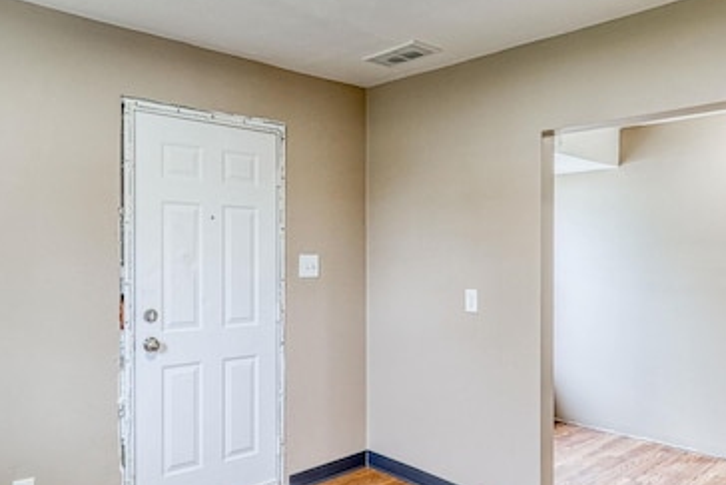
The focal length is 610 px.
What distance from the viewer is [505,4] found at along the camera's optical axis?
8.03ft

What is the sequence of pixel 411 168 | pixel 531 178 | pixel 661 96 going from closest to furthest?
pixel 661 96
pixel 531 178
pixel 411 168

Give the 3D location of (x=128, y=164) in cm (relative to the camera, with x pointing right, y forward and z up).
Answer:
(-106, 278, 35)

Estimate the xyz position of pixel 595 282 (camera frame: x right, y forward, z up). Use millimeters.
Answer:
(1787, 4608, -311)

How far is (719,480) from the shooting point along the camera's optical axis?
3.48m

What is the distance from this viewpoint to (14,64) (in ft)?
8.11

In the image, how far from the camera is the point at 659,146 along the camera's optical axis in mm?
4261

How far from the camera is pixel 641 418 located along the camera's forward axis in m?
4.27

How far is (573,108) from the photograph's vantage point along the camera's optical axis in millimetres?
2721

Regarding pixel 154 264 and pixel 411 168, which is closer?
pixel 154 264

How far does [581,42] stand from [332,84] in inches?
57.0

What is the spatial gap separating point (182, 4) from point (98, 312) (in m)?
1.34

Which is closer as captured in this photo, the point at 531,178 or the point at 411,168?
the point at 531,178

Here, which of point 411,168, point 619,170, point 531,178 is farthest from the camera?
point 619,170

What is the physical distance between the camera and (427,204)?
11.1 feet

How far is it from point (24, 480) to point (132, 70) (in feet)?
5.91

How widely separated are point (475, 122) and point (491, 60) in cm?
31

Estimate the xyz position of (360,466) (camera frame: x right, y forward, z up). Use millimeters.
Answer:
(-16, 3686, -1383)

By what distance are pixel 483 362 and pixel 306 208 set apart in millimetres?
1291

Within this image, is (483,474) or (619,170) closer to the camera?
(483,474)

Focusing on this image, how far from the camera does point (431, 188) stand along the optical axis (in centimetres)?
336

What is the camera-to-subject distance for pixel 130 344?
2.76 meters

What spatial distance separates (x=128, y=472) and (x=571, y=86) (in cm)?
265
